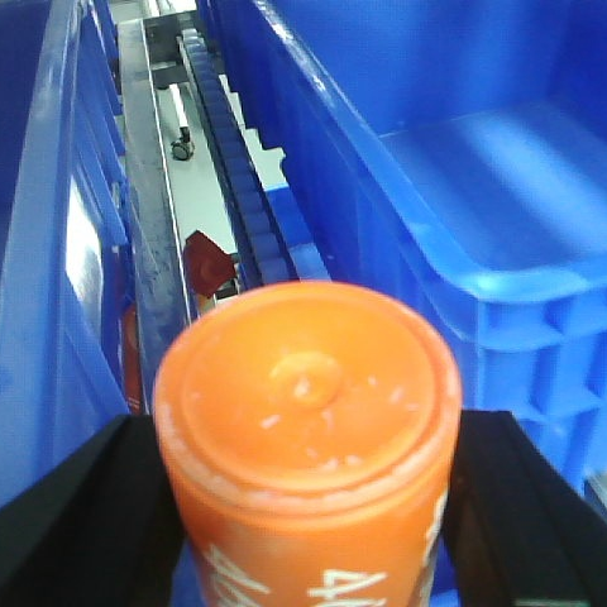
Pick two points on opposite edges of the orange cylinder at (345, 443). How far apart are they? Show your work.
True size ≈ 4.2 cm
Endpoints: (159, 443), (457, 443)
Apparent size = 457 - 159 = 298 px
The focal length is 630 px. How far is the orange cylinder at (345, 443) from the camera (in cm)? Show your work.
Distance = focal length · true size / apparent size = 630 · 4.2 / 298 = 8.9 cm
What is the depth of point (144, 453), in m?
0.103
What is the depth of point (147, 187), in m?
0.573
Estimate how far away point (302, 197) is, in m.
0.554
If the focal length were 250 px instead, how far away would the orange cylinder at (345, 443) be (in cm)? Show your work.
Distance = focal length · true size / apparent size = 250 · 4.2 / 298 = 3.5 cm
